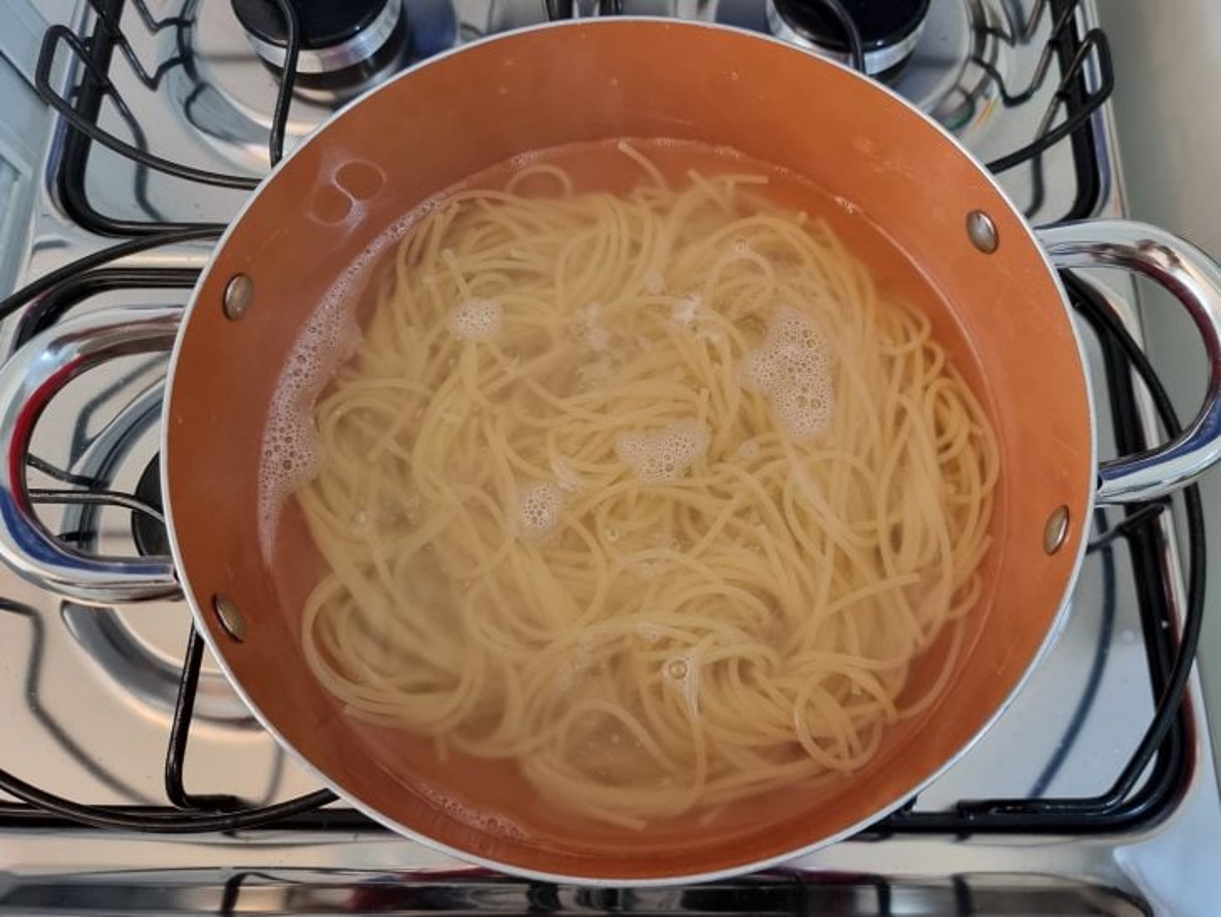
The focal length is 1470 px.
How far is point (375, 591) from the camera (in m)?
0.458
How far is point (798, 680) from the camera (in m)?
0.441
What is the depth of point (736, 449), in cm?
46.8
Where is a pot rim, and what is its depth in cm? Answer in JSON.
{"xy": [576, 879], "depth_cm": 37.7}
